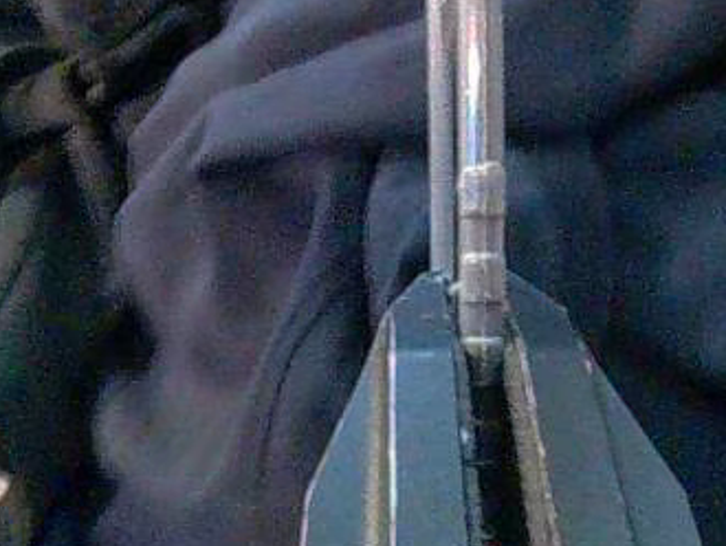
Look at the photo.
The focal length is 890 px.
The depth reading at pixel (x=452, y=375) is 8.4 cm.
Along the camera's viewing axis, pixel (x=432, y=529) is 7.0 cm out.
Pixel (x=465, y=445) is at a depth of 7.7 cm.
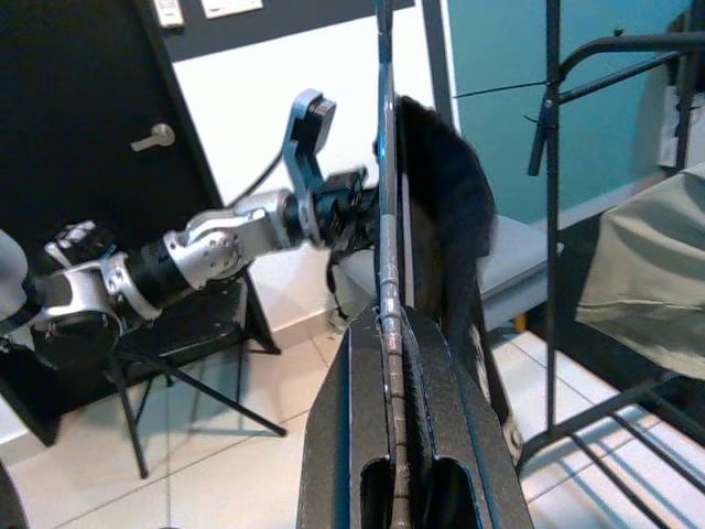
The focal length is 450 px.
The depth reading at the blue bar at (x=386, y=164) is 13.0 cm.
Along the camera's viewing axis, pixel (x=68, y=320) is 33.2 cm out.
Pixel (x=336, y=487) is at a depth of 6.3 cm.
